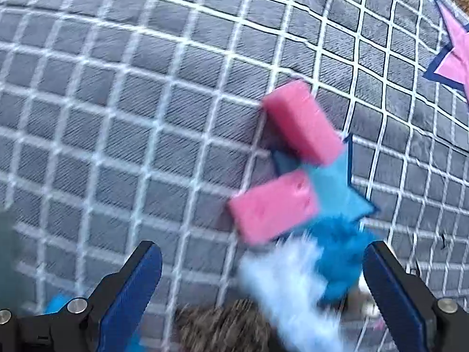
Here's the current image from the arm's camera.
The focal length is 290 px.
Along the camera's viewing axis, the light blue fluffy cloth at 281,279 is 21 centimeters out.
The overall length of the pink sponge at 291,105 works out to 7 centimeters.
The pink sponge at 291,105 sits 23 centimeters from the camera.
